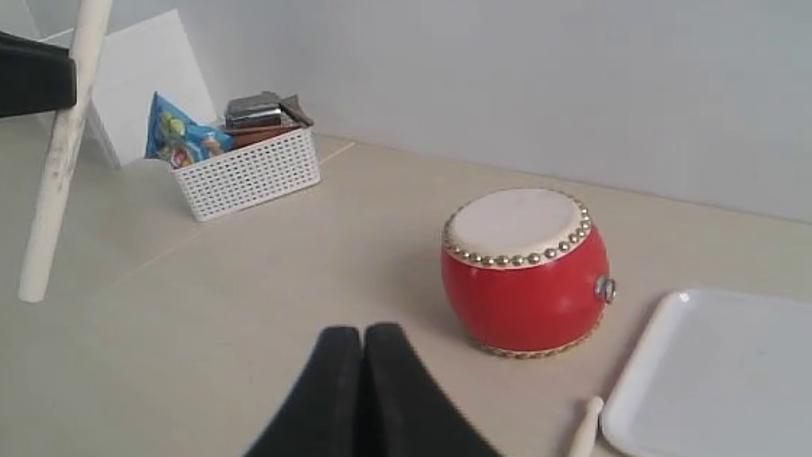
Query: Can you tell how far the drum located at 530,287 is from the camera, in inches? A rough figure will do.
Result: 22 in.
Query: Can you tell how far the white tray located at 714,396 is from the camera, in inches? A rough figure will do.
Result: 21 in.
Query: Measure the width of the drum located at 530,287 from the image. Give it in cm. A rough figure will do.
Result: 14 cm.
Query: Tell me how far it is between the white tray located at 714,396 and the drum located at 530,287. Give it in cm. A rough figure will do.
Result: 15 cm.
